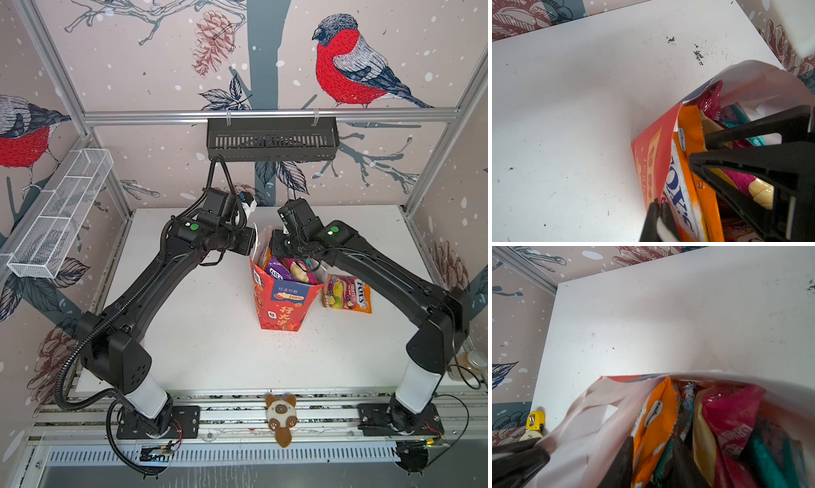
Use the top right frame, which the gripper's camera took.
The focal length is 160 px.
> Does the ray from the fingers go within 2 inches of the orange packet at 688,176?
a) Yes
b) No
a)
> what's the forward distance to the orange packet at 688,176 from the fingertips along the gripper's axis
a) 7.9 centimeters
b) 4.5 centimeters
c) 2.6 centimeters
b)
